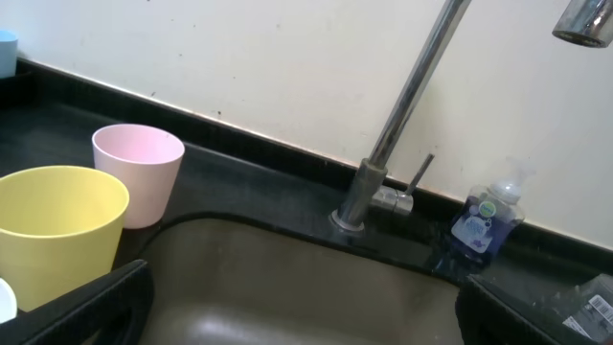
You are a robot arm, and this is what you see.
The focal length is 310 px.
Relative to the tap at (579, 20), does the pink cup at (139, 151) belong to the background or the foreground of the shot?
the background
Dragging a cursor across the photo from the right edge to the left edge, which would it pass first, the soap bottle at (490, 216) or the yellow cup at (62, 201)?
the soap bottle
Sorting detections by x ascending, would the soap bottle at (490, 216) come after or before an object sitting exactly at the image centre?
after
Of right or left, which half of the picture lacks the tap?
left
Under the rule 'ignore the yellow cup at (62, 201) unless it is the farther of it and the soap bottle at (490, 216) from the lens', is the yellow cup at (62, 201) ignored?
yes
If you scanned the image starting at its left edge, which would you reach last, the tap or the yellow cup at (62, 201)?
the tap
